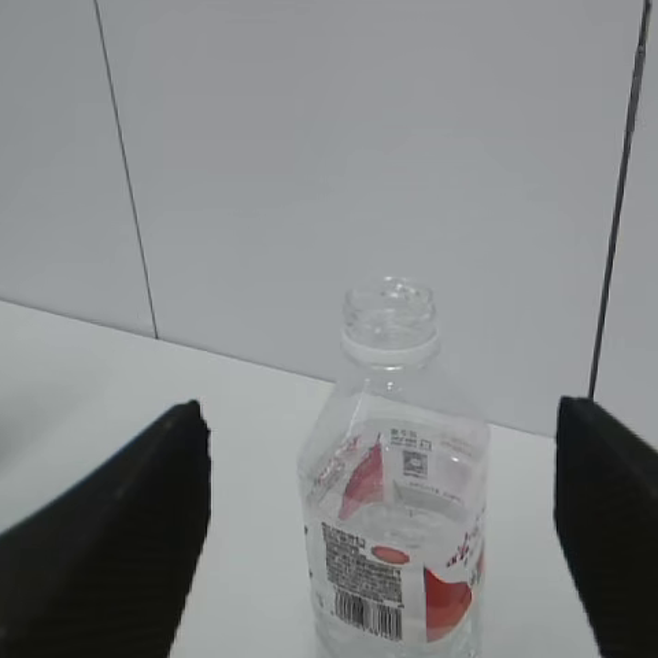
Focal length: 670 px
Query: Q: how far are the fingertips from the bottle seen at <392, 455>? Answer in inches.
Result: roughly 4.1 in
